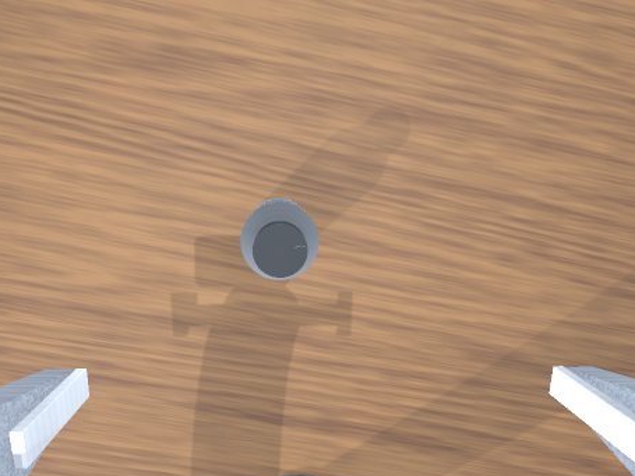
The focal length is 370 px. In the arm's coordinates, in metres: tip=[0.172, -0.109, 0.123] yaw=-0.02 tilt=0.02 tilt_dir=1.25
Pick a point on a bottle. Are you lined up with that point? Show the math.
Bottle: pixel (279, 239)
Where the gripper would land: (295, 266)
Gap right in the picture ≈ -0.008 m
Gap up in the picture ≈ 0.015 m
Picture right, in the arm's axes = (cos(yaw), sin(yaw)) = (cos(-0.02), sin(-0.02)) = (1.000, -0.020)
Picture up, in the arm's axes = (-sin(yaw), cos(yaw)) = (0.020, 1.000)
Move = gap right × picture right + gap up × picture up = -0.008 × (1.000, -0.020) + 0.015 × (0.020, 1.000) = (-0.008, 0.015) m
Target = tip + move = (0.172, -0.109) + (-0.008, 0.015) = (0.164, -0.094) m
Length of the move = √((-0.008)² + 0.015²) = 0.017 m
Lined up (within 0.02 m)? 0.017 < 0.02, so yes
